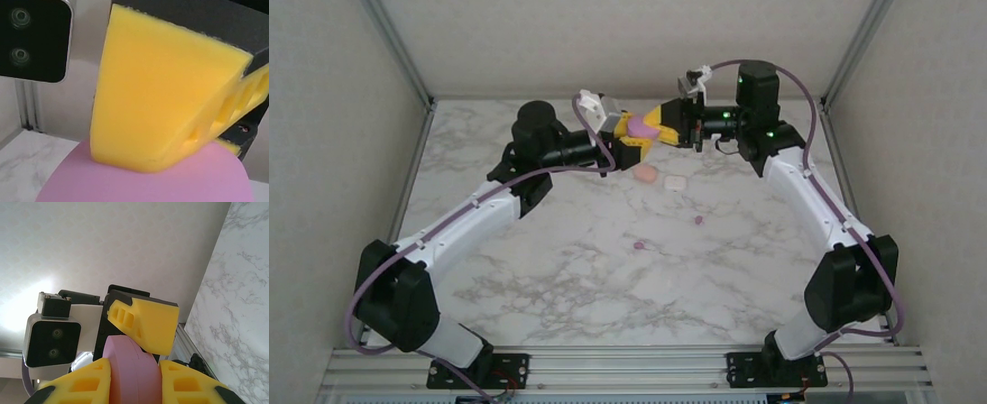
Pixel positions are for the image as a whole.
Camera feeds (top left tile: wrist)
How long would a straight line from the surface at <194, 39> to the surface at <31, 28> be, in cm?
Best guess: 8.9 centimeters.
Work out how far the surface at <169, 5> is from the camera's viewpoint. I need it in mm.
90 millimeters or so.
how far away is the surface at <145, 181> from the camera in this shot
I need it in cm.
Somewhere near 6.9 centimeters.
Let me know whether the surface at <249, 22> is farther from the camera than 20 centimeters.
No.
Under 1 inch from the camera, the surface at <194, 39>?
No.
